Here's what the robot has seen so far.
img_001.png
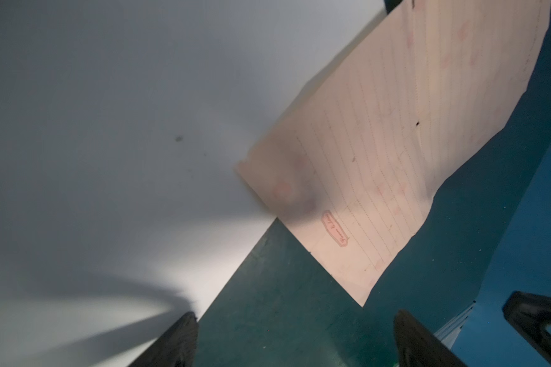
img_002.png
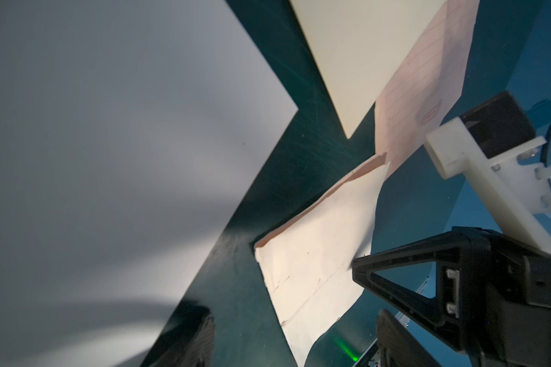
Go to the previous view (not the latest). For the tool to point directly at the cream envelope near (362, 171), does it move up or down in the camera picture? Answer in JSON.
{"estimate": "up"}

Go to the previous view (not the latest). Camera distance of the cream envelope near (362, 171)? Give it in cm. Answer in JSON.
{"estimate_cm": 12.3}

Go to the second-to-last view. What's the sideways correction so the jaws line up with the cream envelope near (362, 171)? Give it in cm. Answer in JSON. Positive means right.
{"right_cm": 3.9}

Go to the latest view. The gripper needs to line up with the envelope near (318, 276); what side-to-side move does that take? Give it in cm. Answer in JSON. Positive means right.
{"right_cm": 1.5}

